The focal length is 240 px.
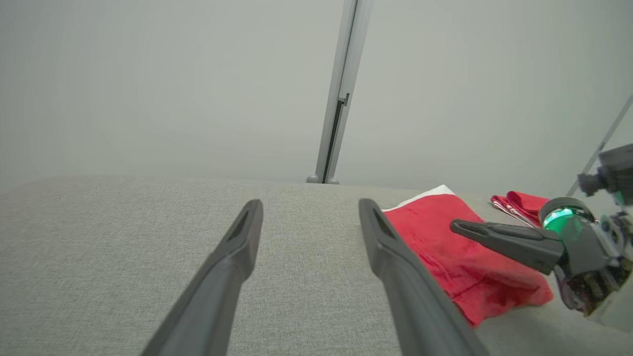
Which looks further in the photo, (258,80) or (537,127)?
(537,127)

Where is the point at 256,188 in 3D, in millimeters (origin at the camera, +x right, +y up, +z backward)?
(-100, 0, -408)

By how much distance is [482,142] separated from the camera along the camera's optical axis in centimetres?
81.0

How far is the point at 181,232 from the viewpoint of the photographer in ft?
0.914

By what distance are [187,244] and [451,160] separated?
0.846 m

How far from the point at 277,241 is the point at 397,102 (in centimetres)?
60.1

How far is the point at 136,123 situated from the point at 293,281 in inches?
26.45

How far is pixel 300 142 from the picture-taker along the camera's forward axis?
745 millimetres

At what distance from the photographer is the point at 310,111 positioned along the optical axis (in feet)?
2.301

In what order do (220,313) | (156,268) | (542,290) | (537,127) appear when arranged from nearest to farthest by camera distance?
1. (220,313)
2. (156,268)
3. (542,290)
4. (537,127)

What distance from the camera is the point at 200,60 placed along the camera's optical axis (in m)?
0.596

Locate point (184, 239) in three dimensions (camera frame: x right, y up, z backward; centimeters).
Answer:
(-14.7, -5.7, -26.9)

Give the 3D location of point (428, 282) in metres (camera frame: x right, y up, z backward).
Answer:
(0.030, -0.025, -0.064)

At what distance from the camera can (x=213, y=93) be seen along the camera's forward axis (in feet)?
2.092

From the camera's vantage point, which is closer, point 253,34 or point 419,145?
point 253,34

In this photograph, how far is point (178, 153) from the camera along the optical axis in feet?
2.301

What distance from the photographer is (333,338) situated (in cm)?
19.5

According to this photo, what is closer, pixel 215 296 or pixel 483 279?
pixel 215 296

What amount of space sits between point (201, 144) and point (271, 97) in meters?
0.247

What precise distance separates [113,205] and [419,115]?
761 mm

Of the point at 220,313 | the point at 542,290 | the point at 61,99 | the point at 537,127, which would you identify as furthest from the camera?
the point at 537,127

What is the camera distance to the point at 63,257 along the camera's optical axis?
0.738 ft

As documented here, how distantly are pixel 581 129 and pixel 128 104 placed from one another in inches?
57.87
